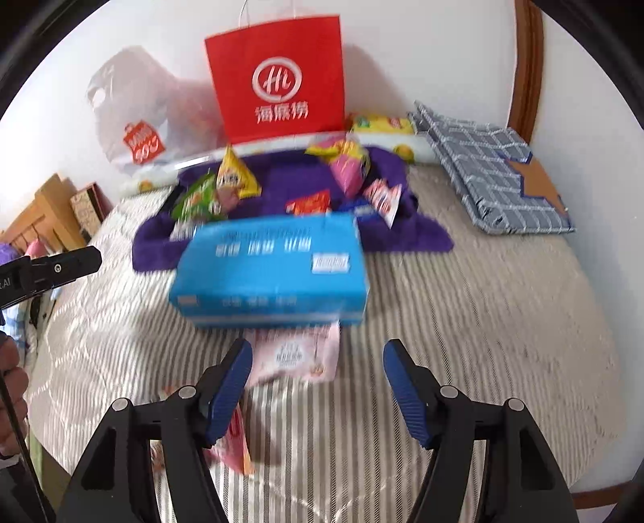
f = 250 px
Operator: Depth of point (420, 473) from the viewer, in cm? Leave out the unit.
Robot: 12.7
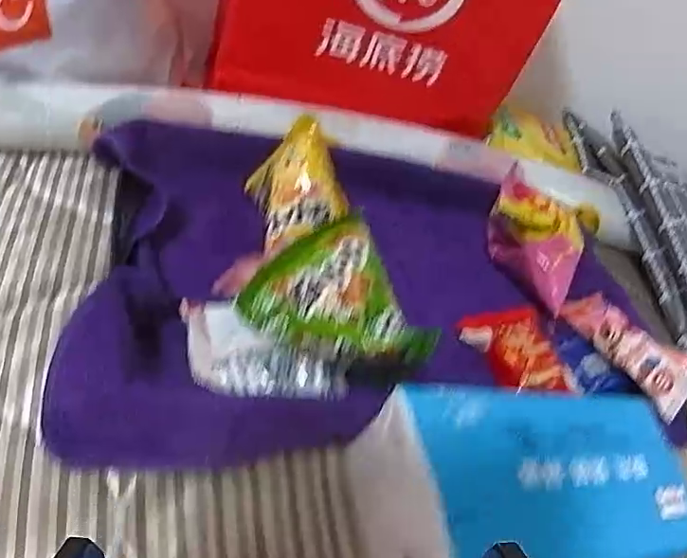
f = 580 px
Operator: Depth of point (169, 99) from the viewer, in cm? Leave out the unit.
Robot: 34.7
